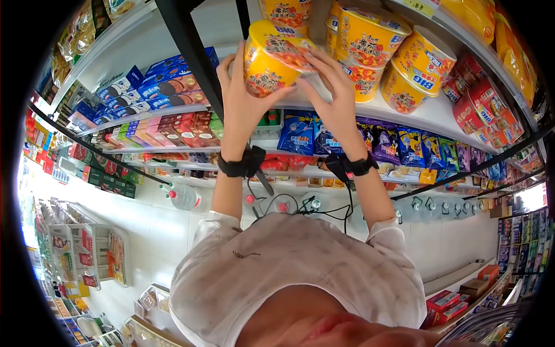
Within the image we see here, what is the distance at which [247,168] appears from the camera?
345mm

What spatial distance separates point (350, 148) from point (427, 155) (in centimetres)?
57.1

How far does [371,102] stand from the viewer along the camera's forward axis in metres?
0.383

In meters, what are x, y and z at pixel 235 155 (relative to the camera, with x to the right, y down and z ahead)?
(-0.100, -0.040, 0.314)

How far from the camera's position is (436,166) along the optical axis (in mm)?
588

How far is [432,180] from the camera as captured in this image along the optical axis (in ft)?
2.969

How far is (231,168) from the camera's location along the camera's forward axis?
0.324m

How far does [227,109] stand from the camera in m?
0.273

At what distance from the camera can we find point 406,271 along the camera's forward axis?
0.217 meters

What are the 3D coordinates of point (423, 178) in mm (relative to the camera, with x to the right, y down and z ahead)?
(855, 8, 901)

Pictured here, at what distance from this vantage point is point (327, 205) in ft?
4.381

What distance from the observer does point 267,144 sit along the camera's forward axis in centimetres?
67.5

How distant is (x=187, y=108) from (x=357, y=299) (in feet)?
1.762

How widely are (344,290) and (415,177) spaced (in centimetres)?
100.6

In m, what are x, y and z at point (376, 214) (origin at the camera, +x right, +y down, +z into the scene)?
(0.198, 0.083, 0.365)

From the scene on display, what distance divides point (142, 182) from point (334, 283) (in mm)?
2456

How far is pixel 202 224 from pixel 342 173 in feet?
1.140
